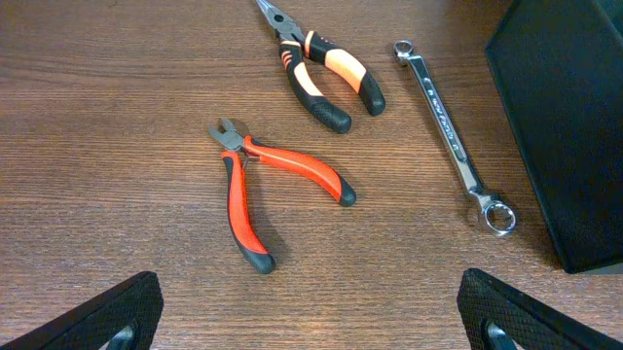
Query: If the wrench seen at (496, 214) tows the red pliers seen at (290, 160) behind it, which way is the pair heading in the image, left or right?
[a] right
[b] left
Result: a
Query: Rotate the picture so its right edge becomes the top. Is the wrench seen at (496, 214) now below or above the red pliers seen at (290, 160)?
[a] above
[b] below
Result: a
